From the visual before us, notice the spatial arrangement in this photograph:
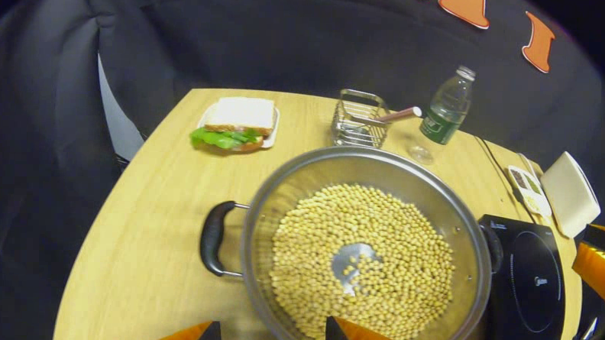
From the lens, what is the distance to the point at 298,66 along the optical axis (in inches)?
23.00

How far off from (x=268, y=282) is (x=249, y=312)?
42 millimetres

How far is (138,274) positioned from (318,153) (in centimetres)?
27.0

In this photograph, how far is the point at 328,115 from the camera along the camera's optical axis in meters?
0.517

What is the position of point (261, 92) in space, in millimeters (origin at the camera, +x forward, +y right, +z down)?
(575, -94, -223)

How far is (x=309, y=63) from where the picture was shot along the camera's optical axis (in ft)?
1.890

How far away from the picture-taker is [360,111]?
523 mm

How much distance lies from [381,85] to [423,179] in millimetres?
421

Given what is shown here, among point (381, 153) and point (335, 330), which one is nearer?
point (335, 330)

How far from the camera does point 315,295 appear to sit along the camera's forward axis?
223 millimetres

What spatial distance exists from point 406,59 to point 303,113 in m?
0.348

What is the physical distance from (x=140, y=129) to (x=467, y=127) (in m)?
1.018

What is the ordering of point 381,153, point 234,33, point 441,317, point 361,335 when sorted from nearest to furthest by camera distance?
1. point 361,335
2. point 441,317
3. point 381,153
4. point 234,33

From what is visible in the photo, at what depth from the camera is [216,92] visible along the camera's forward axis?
0.552 meters

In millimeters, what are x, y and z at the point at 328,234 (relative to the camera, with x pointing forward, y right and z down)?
(286, 32, 87)

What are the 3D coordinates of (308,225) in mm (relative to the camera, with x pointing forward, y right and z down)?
(287, 8, 75)

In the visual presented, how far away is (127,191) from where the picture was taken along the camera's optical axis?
0.293 meters

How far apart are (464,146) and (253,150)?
49.9 cm

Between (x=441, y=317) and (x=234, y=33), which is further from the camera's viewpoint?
(x=234, y=33)

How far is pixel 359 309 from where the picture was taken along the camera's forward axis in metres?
0.216

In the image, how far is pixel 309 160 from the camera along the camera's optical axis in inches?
11.28

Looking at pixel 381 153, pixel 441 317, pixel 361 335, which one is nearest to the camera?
pixel 361 335

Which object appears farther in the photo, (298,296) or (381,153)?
(381,153)
